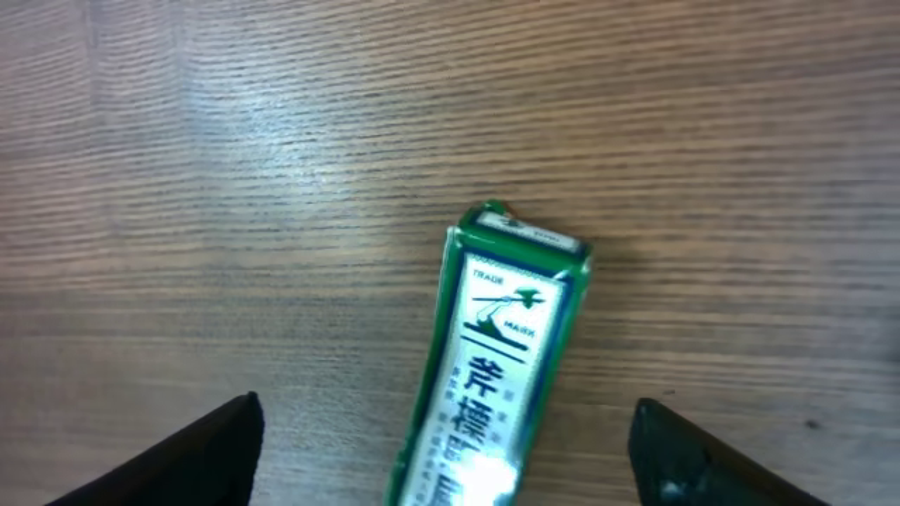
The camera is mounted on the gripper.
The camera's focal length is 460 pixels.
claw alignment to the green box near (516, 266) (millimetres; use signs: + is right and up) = (16, 26)
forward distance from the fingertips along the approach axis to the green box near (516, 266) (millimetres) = 20
